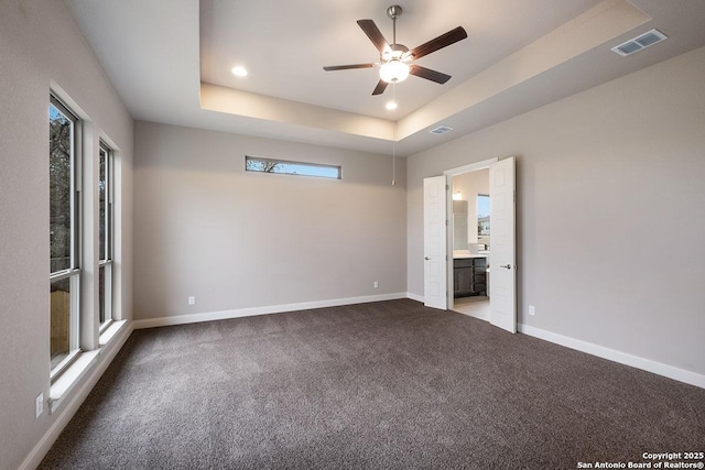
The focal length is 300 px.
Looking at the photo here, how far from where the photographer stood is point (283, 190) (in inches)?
203

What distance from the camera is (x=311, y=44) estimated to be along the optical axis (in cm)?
313

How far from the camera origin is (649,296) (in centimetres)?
297

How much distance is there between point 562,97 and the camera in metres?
3.60

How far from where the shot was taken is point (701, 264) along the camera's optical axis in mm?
2670

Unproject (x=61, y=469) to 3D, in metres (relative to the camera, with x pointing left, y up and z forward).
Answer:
(1.68, -1.35, 1.72)

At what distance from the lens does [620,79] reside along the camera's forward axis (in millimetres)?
3135

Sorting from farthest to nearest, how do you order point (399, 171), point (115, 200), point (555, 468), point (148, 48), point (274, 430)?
point (399, 171) → point (115, 200) → point (148, 48) → point (274, 430) → point (555, 468)

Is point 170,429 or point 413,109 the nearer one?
point 170,429

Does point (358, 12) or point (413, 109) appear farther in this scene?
point (413, 109)

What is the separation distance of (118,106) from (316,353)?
3.72 meters

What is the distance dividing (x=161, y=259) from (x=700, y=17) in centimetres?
618

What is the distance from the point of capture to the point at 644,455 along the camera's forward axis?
184 centimetres

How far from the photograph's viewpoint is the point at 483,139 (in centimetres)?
468

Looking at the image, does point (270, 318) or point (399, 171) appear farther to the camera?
point (399, 171)

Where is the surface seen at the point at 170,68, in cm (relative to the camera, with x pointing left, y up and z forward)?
(183, 167, 300)

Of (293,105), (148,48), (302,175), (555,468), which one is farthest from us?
(302,175)

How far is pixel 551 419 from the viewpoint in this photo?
7.13 feet

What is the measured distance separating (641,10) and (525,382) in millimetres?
3117

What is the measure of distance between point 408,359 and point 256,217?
324 cm

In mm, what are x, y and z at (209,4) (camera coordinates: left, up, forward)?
(1218, 1965, 2551)

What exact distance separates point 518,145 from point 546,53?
1.37 metres

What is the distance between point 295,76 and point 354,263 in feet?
10.9
